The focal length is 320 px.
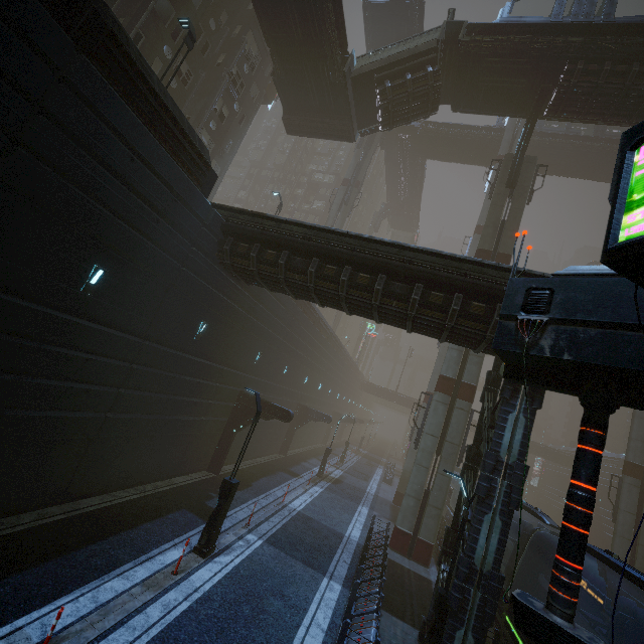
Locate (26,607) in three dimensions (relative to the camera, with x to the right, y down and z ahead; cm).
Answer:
(-638, 616, 695)

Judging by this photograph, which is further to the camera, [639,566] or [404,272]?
[639,566]

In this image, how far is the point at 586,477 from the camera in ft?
13.2

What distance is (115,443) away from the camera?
12.3m

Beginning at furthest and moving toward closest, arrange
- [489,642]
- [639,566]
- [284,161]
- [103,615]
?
[284,161] → [639,566] → [489,642] → [103,615]

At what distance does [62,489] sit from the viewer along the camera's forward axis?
35.6 feet

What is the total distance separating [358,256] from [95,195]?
27.2 ft

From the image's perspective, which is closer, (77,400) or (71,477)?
(77,400)

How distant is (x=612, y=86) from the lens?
59.4 ft

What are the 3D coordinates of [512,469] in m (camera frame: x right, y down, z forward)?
(5.60, 4.33, 9.45)

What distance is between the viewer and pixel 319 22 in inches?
739

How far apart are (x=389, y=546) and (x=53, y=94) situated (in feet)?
76.1

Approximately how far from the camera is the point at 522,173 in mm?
22609

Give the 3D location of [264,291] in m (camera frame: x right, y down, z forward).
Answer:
(-3.41, -1.81, 18.98)

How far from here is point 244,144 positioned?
229ft

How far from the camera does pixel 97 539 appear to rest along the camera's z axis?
9789 mm

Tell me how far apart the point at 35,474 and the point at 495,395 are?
15.8m

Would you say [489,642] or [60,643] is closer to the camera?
[60,643]

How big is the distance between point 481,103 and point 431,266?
18816mm

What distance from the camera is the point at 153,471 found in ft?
48.7

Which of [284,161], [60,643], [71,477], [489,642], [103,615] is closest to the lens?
[60,643]

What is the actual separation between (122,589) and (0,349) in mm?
6867

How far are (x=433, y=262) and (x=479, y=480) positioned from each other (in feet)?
23.3
